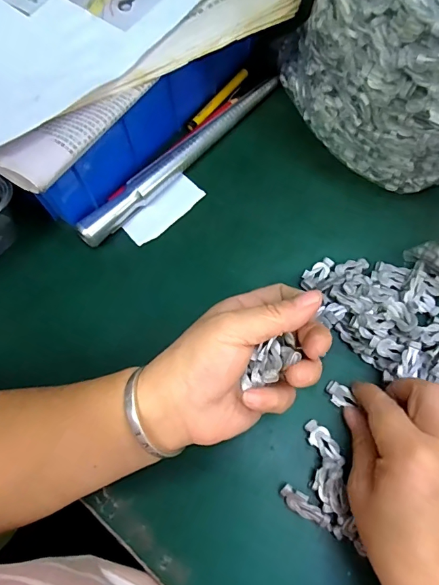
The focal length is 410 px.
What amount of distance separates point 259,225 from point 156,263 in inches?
3.78

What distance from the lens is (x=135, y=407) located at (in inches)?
9.03

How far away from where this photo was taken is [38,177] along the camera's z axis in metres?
0.254

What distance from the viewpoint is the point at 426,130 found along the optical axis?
258 millimetres

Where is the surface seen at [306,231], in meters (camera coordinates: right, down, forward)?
(0.076, -0.053, 0.356)

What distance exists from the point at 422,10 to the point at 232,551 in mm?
334

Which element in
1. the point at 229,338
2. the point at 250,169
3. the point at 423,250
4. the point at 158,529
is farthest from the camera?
the point at 250,169

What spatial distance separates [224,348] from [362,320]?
12.8 cm

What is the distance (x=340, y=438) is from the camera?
0.288 m

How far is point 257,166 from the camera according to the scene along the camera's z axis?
37.6cm

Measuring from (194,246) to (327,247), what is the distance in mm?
113

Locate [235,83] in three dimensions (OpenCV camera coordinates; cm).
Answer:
(1.6, -20.9, 40.8)

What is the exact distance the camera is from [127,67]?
0.945 ft

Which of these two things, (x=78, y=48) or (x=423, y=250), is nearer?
(x=78, y=48)

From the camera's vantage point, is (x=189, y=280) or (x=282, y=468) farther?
(x=189, y=280)

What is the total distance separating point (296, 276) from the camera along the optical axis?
0.337 metres

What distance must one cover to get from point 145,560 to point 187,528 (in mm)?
33

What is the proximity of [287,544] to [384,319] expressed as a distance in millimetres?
168

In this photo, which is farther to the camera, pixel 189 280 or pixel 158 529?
pixel 189 280

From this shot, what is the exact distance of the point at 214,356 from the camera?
0.722ft

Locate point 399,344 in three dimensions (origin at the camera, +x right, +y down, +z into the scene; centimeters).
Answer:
(12.9, 3.7, 29.3)

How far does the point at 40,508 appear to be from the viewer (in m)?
0.247

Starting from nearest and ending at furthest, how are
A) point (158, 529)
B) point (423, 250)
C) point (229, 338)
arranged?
point (229, 338)
point (158, 529)
point (423, 250)
